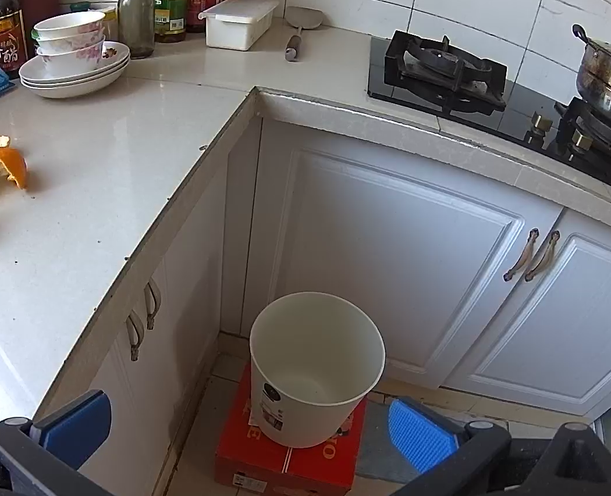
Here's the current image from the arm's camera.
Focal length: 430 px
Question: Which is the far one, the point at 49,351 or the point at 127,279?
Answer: The point at 127,279

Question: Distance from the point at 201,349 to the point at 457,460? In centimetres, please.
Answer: 99.2 cm

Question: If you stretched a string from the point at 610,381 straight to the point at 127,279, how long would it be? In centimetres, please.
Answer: 132.7 cm

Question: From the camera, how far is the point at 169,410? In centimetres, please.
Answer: 83.0 cm

